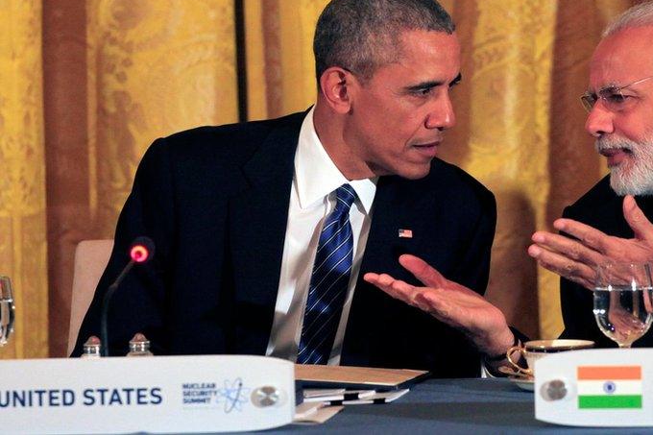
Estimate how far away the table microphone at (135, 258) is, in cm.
384.4
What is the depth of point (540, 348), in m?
4.30
